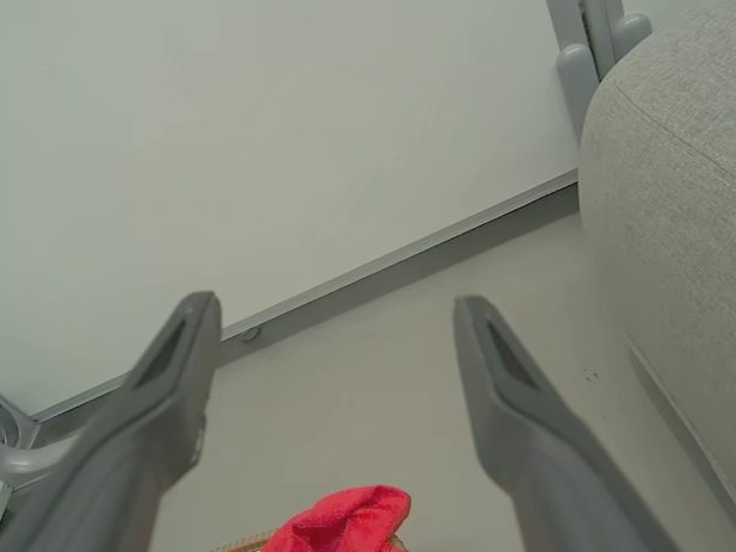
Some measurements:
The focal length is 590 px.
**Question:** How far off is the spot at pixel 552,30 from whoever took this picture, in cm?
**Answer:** Approximately 67.1 cm.

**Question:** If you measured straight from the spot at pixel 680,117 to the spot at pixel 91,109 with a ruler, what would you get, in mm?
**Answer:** Approximately 593 mm.

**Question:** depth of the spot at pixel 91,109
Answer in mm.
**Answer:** Approximately 651 mm.

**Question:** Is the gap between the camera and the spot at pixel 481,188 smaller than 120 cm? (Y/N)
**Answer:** Y.

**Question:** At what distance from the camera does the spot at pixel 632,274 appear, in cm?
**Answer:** Approximately 41.5 cm.

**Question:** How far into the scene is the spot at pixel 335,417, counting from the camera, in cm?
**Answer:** Approximately 75.1 cm.

